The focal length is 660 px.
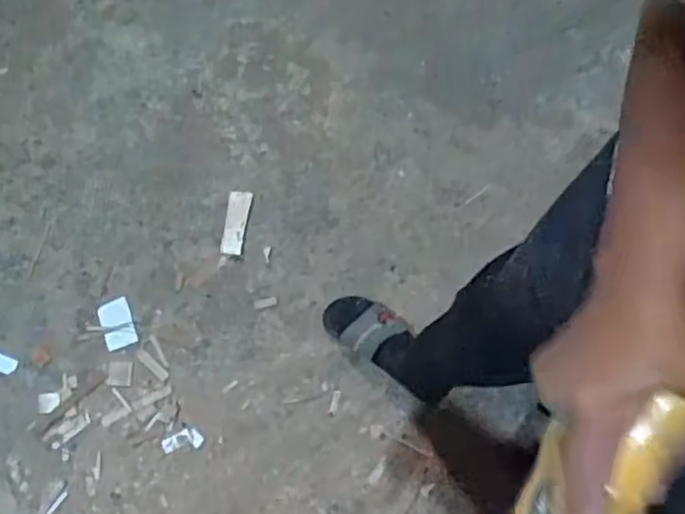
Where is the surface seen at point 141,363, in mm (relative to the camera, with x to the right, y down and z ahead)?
(-361, 193, 1166)

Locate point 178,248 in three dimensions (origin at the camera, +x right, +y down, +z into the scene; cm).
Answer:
(-31.4, -1.6, 123.8)

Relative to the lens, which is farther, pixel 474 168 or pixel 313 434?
pixel 474 168

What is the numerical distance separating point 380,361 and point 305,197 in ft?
1.104

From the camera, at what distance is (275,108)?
4.348ft

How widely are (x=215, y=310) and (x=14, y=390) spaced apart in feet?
1.271

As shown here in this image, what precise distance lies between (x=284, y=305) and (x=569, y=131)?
659 millimetres

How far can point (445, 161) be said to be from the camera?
136.1cm

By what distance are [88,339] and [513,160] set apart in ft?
2.901

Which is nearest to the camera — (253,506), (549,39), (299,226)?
(253,506)

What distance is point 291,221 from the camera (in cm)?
126.8

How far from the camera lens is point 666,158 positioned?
0.365m

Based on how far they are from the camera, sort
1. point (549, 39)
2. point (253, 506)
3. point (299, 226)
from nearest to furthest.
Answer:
point (253, 506) → point (299, 226) → point (549, 39)

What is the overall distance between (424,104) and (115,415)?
0.853 m

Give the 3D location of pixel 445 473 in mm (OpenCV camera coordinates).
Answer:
(166, 364, 1181)

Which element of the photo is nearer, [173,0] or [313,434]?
[313,434]

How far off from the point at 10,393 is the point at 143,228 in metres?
0.382

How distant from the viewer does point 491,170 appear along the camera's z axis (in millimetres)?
1359

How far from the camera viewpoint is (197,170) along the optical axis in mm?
1273

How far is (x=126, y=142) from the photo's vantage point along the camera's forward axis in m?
1.256

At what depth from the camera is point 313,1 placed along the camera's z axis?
1.427m

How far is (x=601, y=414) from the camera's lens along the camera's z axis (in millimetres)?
341

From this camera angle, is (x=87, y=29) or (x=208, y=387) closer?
(x=208, y=387)
